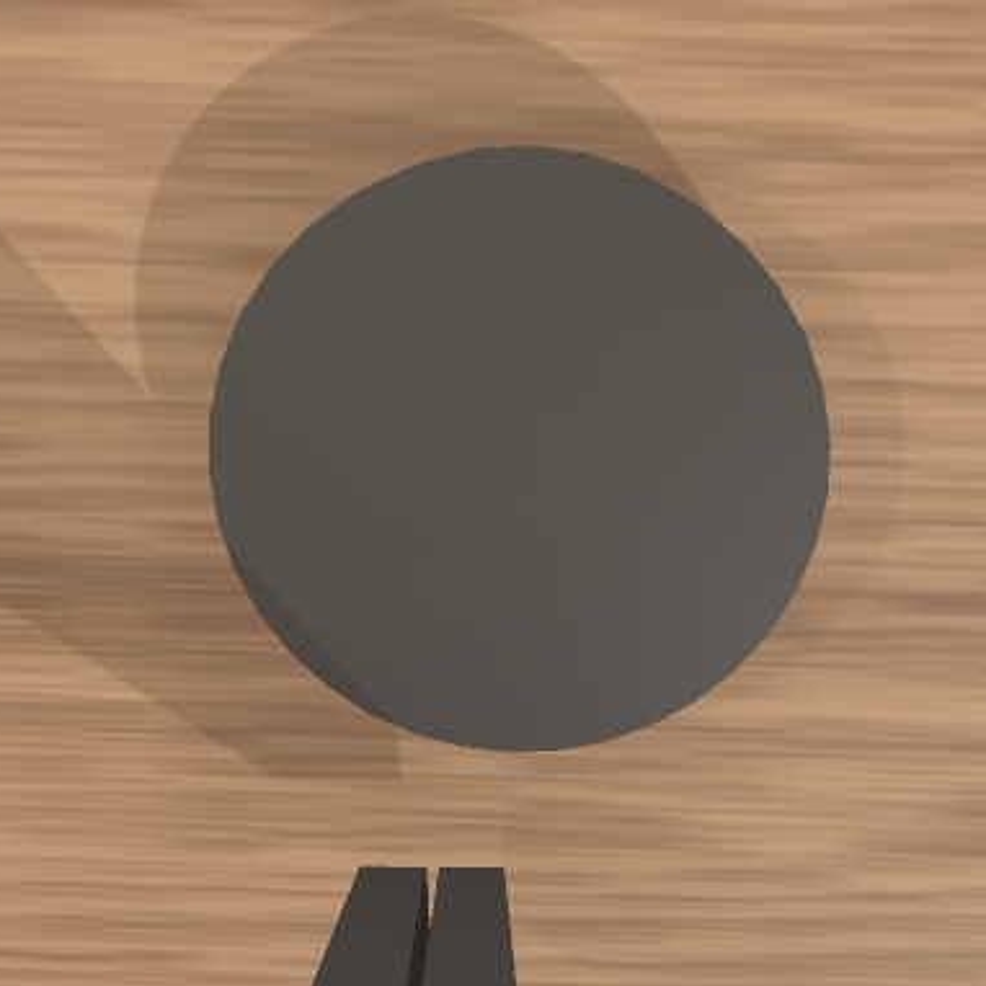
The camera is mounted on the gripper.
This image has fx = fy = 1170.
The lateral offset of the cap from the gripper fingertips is 0.01 metres right.
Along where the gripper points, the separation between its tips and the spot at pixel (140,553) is 0.02 metres.
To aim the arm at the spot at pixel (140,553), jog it 0.03 metres left and 0.03 metres up.
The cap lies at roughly 0.10 metres from the camera.
